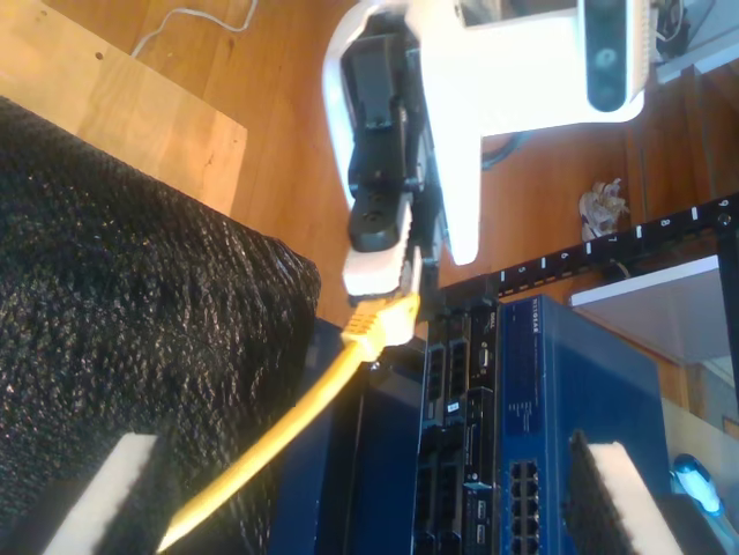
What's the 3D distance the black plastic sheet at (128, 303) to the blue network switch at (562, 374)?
366 mm

